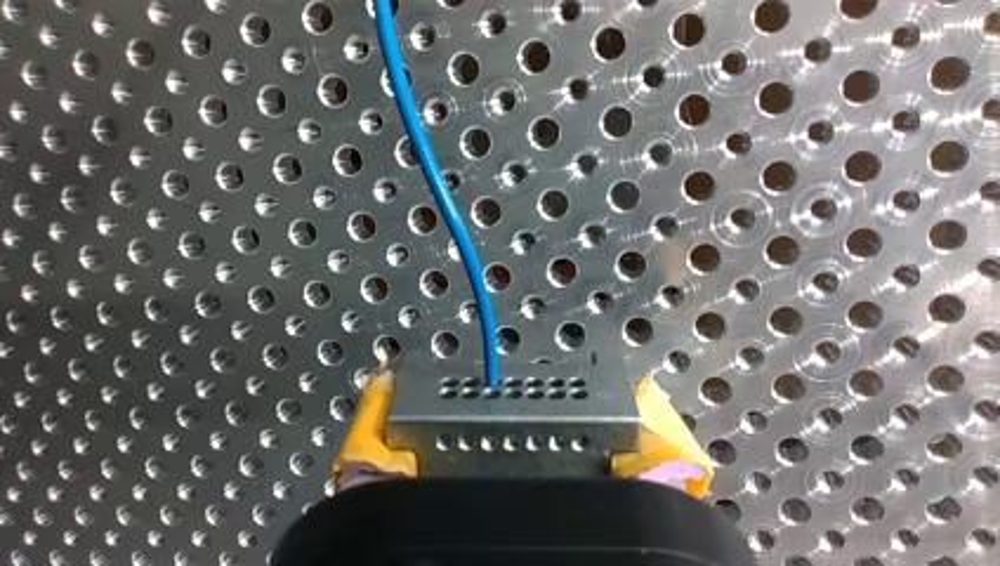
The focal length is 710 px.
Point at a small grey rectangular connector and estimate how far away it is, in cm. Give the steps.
Location: (536, 428)
Edge pixels: (390, 415), (640, 424)
Size in pixels = √((640 - 390)² + (424 - 415)²) = 250 px
Actual size ≈ 4.3 cm
Distance from the camera = focal length × actual size / size in pixels = 710 × 4.3 / 250 = 12.2 cm
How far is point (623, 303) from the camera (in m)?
0.21
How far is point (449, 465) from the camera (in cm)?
12.4
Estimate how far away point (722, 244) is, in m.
0.20
